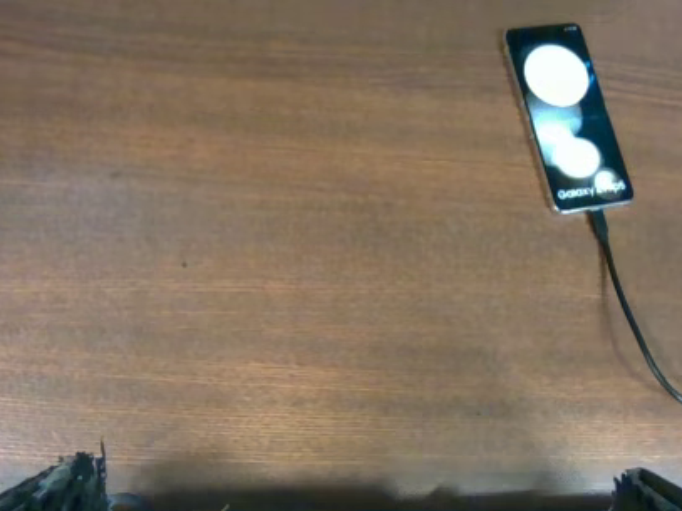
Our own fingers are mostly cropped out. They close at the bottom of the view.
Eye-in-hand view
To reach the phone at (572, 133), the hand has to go right.
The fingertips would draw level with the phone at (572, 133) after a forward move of 15.1 inches.
